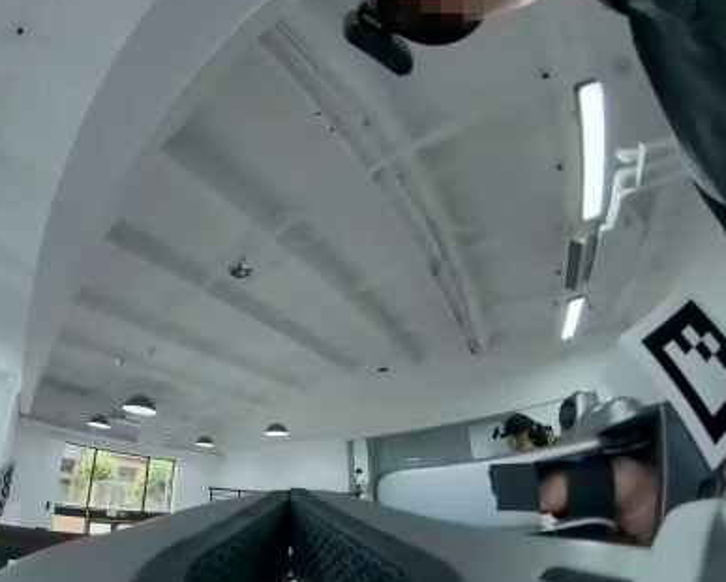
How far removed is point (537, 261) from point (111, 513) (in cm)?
820.3

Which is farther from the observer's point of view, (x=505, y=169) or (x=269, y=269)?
(x=269, y=269)

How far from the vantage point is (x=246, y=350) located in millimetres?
4203

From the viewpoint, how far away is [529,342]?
458.8 cm

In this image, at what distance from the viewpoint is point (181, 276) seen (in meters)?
2.643

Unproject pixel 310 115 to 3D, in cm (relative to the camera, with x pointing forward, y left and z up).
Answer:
(182.4, 29.5, 119.4)

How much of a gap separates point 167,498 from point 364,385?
500.3cm

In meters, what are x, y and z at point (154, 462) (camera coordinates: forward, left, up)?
(4.127, 4.315, -3.532)

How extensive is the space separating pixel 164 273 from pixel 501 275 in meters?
3.814

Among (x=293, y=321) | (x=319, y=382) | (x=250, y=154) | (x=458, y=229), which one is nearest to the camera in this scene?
(x=250, y=154)

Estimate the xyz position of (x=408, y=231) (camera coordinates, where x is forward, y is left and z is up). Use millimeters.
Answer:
(2475, -380, 496)

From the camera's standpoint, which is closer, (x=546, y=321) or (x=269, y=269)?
(x=269, y=269)

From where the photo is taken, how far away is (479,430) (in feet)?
14.779

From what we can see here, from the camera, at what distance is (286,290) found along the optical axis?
3276 mm

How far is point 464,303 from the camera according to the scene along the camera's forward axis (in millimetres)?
3497

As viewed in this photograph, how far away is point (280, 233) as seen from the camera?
2469mm

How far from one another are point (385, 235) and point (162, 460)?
6153mm

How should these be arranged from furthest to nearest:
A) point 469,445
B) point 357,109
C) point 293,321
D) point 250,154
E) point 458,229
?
point 469,445, point 293,321, point 458,229, point 250,154, point 357,109

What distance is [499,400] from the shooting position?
4.321 metres

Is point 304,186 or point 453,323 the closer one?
point 304,186

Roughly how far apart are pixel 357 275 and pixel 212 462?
535.6 cm

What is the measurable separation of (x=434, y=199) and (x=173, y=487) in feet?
22.120

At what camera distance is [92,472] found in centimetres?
308.5
